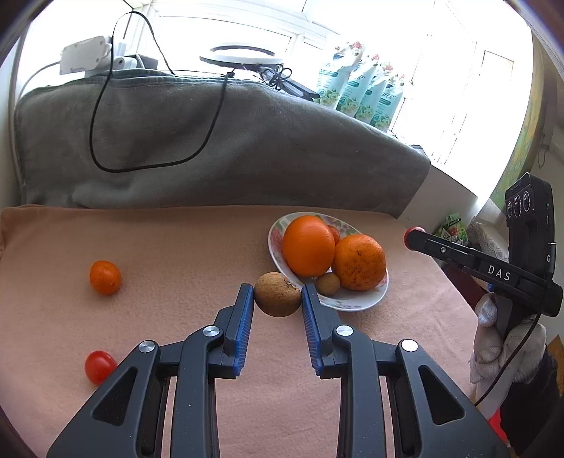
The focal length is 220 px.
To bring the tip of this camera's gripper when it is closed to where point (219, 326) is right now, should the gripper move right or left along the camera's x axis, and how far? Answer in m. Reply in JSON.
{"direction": "left", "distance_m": 0.024}

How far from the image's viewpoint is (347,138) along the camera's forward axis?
0.307 meters

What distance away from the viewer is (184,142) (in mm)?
232

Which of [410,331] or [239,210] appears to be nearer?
[410,331]

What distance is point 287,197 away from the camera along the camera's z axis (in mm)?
352

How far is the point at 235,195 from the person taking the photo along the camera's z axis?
0.305 meters

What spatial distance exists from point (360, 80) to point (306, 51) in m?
0.631

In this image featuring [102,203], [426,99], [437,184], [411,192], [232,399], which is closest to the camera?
[232,399]

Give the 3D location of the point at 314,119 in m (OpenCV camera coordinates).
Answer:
(0.051, -0.160, 0.270)

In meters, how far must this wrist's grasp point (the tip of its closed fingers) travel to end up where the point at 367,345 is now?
0.072

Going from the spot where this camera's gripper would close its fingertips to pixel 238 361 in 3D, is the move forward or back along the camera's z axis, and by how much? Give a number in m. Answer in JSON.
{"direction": "back", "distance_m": 0.063}

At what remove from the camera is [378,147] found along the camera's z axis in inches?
13.37

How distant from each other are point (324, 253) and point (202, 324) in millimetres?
151

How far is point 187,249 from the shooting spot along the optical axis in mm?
250

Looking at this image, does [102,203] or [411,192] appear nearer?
[102,203]

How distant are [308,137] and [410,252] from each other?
322mm

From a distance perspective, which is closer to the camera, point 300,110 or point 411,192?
point 300,110

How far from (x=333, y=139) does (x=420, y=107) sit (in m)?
1.512

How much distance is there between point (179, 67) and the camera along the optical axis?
652 mm

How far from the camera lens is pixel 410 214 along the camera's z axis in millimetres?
562

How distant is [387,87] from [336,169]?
1.272 ft

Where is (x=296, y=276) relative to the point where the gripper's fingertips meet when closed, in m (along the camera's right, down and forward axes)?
(0.023, 0.015, 0.121)

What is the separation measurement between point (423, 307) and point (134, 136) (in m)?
0.477

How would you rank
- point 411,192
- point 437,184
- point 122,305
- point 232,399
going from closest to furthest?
point 232,399, point 122,305, point 411,192, point 437,184

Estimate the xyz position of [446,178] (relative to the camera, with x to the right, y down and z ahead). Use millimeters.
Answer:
(521, -171, 503)

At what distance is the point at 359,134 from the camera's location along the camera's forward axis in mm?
310

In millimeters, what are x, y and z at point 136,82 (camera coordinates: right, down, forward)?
(-153, -164, 152)
